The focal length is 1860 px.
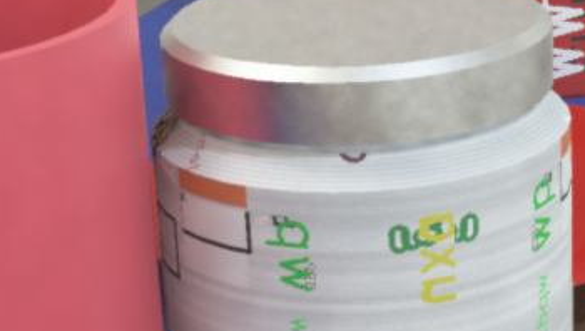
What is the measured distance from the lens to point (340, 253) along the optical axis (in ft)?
1.017

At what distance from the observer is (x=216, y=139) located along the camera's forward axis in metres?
0.320

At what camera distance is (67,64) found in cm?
29.5

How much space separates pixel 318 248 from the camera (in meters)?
0.310

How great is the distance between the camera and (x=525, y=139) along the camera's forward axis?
31.9 cm

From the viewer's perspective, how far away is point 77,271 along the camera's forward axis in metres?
0.305

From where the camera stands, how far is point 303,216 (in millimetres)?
309
